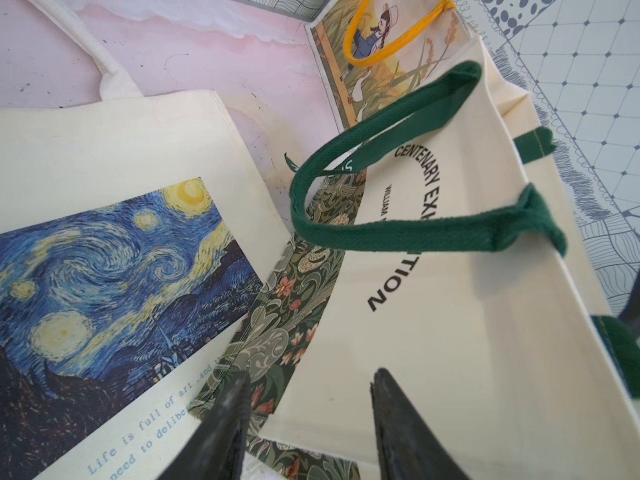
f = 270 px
> Which side would I find the cream tote seen at (58, 145) on relative to my fingers, left or right?
left
> In the eye-in-hand camera, how far vertically is the cream tote seen at (58, 145) from the gripper's approach line, in cm? No need to be exact. Just the number. Use signs: + is up.
5
> Tell me the along-axis distance from the gripper's tips to the cream tote seen at (58, 145). I need it in cm. No need to be exact. Just the number.
18
